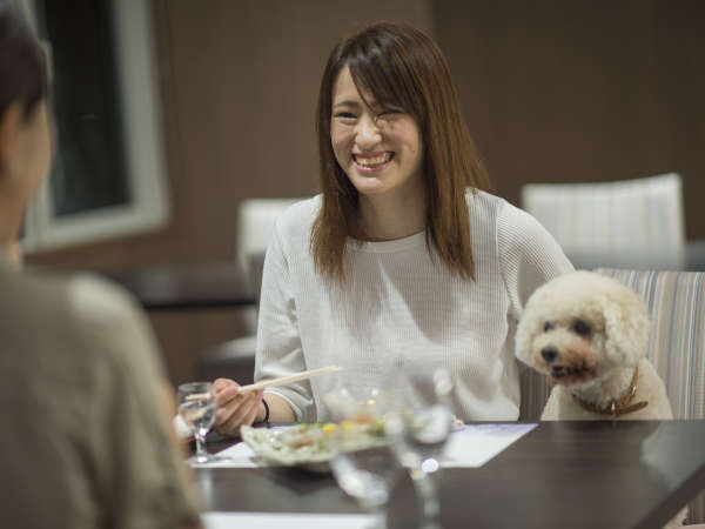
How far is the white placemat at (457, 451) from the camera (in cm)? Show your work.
Edges: (215, 455), (513, 442)
Real span ~ 33.7 cm
Span in pixels = sqrt((513 - 215)**2 + (455 - 442)**2) = 298 px
Focal length ~ 1800 px
Distance = focal length * real span / span in pixels = 1800 * 33.7 / 298 = 203.6 cm
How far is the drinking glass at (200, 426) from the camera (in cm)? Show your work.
Edges: (197, 381), (199, 463)
Real span ~ 9.3 cm
Span in pixels = sqrt((199 - 197)**2 + (463 - 381)**2) = 82 px
Distance = focal length * real span / span in pixels = 1800 * 9.3 / 82 = 204.1 cm
